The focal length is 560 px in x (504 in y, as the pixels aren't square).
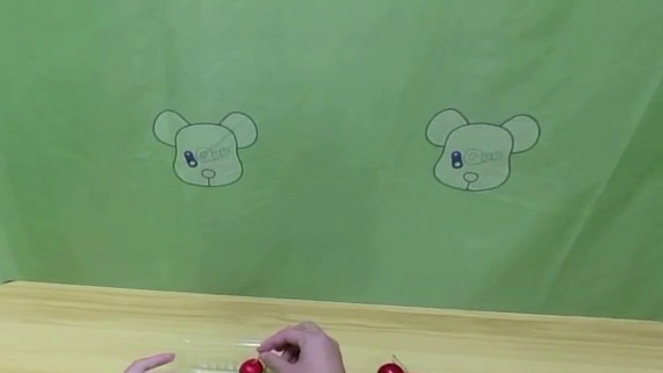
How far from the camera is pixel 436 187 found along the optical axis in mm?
724

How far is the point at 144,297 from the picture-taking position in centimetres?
80.3

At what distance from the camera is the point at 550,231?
2.510 ft

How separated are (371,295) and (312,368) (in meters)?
0.275

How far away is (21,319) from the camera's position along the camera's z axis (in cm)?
73.4

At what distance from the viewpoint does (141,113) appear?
2.083ft

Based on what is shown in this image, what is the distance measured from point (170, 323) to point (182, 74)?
0.394 m

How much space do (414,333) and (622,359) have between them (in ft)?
0.869

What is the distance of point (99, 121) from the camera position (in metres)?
0.640

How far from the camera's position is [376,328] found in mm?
755

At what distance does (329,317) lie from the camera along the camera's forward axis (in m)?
0.769

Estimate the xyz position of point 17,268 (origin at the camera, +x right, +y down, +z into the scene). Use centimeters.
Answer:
(-47.2, 13.6, 78.1)

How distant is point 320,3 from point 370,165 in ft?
0.720

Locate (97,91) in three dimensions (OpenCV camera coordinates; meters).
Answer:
(-0.266, -0.121, 0.616)

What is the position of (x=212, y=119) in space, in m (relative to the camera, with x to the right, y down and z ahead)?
(-0.139, -0.086, 0.647)

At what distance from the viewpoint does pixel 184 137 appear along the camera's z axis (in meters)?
0.660
